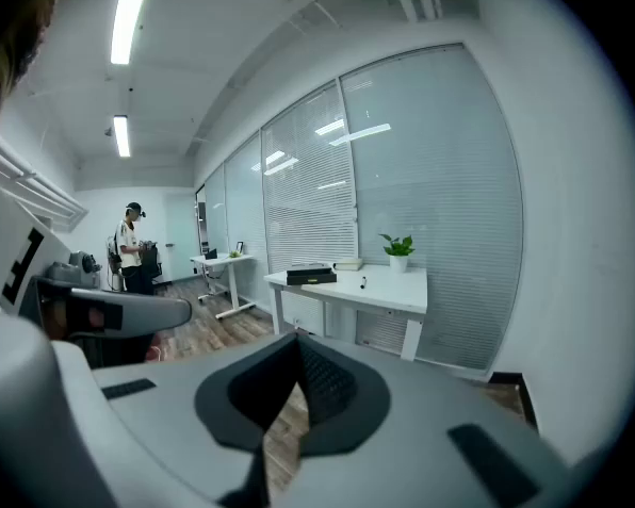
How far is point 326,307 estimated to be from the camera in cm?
141.9

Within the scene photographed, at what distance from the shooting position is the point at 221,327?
5.271 feet

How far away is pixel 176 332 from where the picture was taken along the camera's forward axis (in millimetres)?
1337

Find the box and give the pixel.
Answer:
[311, 274]

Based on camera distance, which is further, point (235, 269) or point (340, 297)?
point (235, 269)

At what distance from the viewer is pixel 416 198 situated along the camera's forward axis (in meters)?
0.92

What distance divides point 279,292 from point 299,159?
124.5 cm

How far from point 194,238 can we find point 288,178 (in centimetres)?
369.1

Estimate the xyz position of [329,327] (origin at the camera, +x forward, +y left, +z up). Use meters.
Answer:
(1.427, -0.123, -0.690)

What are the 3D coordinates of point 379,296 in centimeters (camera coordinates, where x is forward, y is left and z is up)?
(56.4, -23.1, -15.5)

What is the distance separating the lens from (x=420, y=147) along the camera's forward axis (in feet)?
2.77

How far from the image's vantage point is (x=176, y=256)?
10.542 feet

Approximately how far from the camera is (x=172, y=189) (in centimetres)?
299.9

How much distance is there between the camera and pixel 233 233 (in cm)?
235.5

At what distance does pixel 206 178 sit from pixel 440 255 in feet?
13.59

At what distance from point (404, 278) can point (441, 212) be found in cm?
49.8

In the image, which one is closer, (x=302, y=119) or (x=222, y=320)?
(x=302, y=119)

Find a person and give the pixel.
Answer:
(131, 247)

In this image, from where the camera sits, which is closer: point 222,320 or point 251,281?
point 222,320
